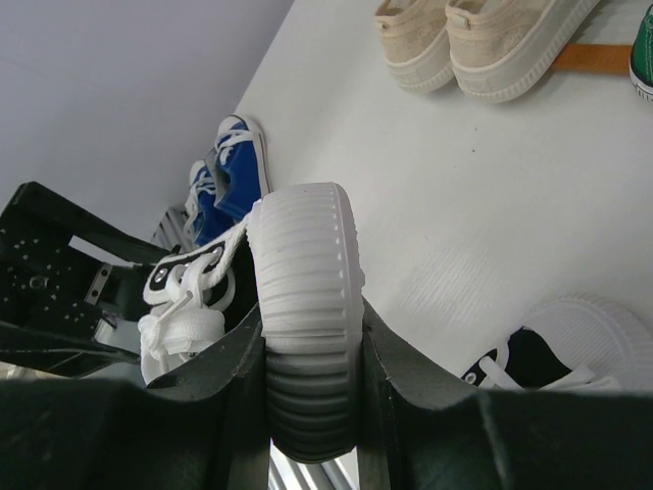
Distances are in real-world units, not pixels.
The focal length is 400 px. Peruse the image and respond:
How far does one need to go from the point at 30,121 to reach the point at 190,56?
310 millimetres

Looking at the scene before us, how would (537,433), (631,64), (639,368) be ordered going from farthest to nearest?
(631,64), (639,368), (537,433)

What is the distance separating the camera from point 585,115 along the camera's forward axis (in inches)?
13.09

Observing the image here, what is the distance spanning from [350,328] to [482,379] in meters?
0.20

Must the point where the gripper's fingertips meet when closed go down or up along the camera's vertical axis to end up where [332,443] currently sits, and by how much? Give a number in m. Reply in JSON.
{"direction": "down", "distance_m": 0.032}

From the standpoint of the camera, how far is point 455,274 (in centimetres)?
37.7

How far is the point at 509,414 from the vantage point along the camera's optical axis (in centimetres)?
3.2

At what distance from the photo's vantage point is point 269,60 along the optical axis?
30.03 inches

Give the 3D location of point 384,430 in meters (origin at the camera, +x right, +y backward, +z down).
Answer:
(0.009, -0.062, 0.028)

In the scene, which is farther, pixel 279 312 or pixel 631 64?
pixel 631 64

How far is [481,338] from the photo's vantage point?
0.34 metres

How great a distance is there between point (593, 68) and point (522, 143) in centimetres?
7.5

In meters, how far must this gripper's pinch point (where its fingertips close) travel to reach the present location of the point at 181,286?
0.08

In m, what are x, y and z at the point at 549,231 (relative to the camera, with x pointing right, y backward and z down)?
(0.185, -0.329, -0.014)

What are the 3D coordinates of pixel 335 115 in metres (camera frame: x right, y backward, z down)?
(0.013, -0.573, -0.190)

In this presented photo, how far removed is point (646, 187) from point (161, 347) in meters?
0.34

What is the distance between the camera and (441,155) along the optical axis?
42.5cm

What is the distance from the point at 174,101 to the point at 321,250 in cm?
81.1

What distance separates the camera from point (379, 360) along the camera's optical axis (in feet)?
0.28

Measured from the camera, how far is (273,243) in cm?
11.5

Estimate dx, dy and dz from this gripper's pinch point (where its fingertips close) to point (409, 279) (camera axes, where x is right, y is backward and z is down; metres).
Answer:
(0.089, -0.262, 0.012)

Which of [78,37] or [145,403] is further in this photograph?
[78,37]

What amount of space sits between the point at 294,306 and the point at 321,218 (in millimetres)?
27

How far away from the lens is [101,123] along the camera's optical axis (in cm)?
76.0

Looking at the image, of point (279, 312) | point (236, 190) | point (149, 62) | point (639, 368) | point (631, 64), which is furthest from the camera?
point (149, 62)

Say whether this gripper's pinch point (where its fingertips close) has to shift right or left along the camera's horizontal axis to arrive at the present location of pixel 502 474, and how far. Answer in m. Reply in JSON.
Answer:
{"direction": "right", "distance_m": 0.017}

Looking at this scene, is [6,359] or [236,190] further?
[236,190]
